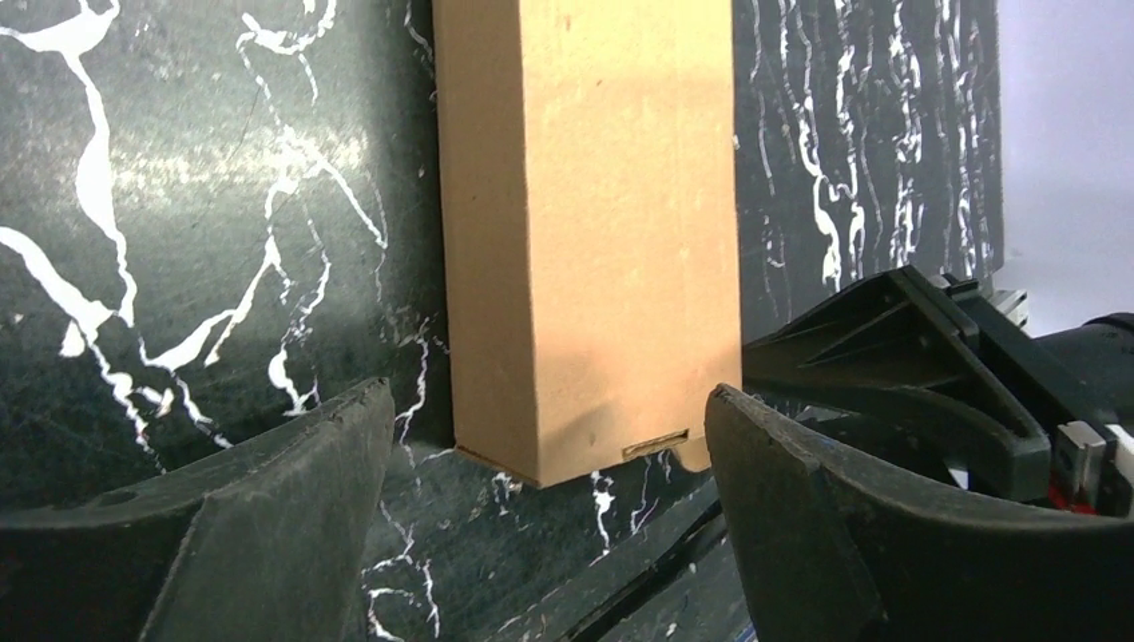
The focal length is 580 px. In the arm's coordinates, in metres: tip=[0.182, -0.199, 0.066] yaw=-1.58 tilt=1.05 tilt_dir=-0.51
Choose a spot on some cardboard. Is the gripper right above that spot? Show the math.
Cardboard: at (585, 83)
Going straight down, the gripper lands at: (528, 391)
Gap right in the picture ≈ 0.013 m
Gap up in the picture ≈ 0.084 m
Picture right, in the arm's axes = (cos(yaw), sin(yaw)) = (cos(-1.58), sin(-1.58)) = (-0.009, -1.000)
Picture up, in the arm's axes = (-sin(yaw), cos(yaw)) = (1.000, -0.009)
Move = gap right * picture right + gap up * picture up = 0.013 * (-0.009, -1.000) + 0.084 * (1.000, -0.009) = (0.084, -0.014) m
Goal = tip + move = (0.182, -0.199) + (0.084, -0.014) = (0.266, -0.213) m
Length of the move = sqrt(0.084^2 + (-0.014)^2) = 0.085 m
Lined up (within 0.02 m)? 0.085 >= 0.02, so no
